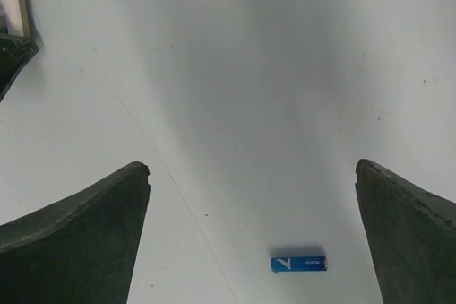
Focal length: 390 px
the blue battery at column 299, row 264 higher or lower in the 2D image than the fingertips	lower
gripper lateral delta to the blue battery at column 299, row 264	right 3.5 cm
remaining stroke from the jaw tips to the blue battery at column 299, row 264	2.1 cm
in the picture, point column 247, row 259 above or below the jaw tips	below
